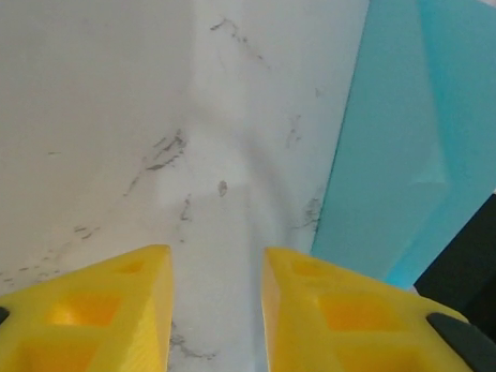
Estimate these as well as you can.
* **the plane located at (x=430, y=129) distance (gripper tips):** 93 mm
